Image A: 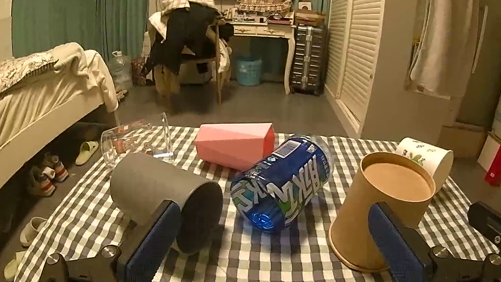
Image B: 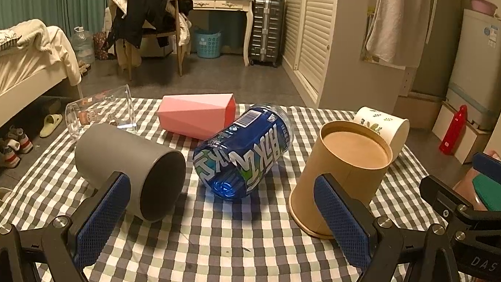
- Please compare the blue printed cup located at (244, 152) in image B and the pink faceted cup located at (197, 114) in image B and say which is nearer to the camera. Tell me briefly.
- Should be the blue printed cup.
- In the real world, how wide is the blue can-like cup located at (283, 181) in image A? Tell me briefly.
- About 61 mm.
